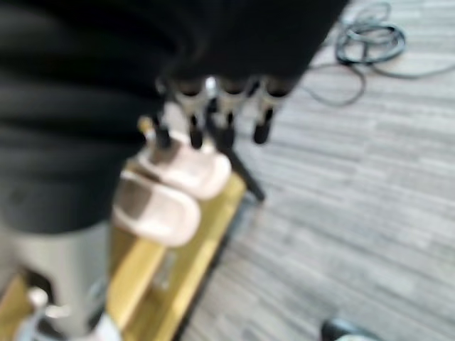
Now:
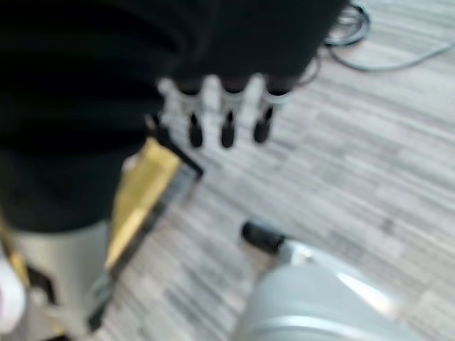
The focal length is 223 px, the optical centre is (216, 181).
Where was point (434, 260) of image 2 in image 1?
out of view
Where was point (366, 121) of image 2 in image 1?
[433, 123]
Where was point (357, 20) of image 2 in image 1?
[391, 38]
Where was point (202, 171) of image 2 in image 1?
[264, 196]
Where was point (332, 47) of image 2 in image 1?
[373, 64]
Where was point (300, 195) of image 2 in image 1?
[381, 206]
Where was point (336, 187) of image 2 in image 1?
[422, 193]
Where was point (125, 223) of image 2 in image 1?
[198, 255]
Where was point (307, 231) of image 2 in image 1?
[402, 246]
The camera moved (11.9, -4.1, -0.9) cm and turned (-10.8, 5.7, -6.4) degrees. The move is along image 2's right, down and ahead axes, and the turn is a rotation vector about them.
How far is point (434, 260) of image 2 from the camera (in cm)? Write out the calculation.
Match in image 1: out of view, so can't triangulate
Depth by eye: about 48.4 cm
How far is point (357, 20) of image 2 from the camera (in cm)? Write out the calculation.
Match in image 1: (391, 38)
Lens distortion: small
Without the rotation = (391, 38) rotated by (10.8, -5.7, 6.4) degrees = (396, 7)
Disparity in x = 396 - 357 = 39 px
Pixels from centre = 396 - 216 = 180 px
Depth = (focal length * move right - pixels from centre * move ahead) / disparity = (223 * 11.9 - 180 * (-0.9)) / 39 = (2653.7 - (-162)) / 39 = 2815.7 / 39 = 72.2 cm
